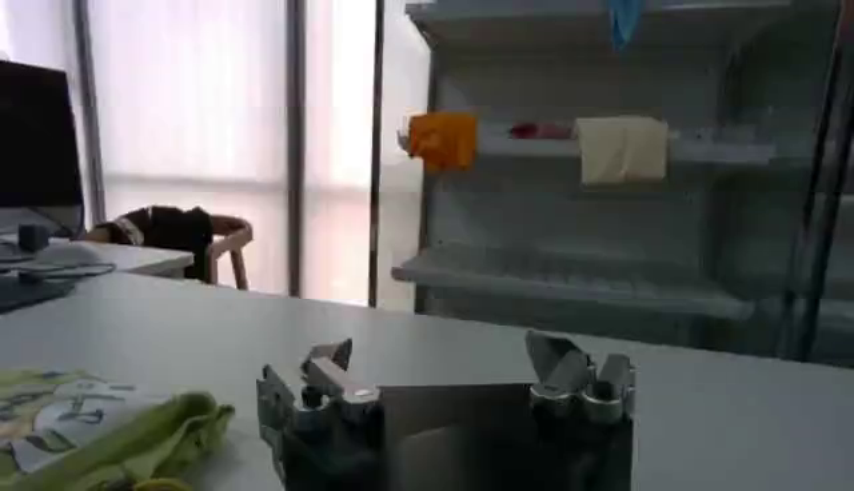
(1) Edge to edge, how wide is the orange cloth?
Solution: 17.9 centimeters.
(2) How far does the orange cloth lie from the point of view of this shot?
Solution: 114.8 centimeters.
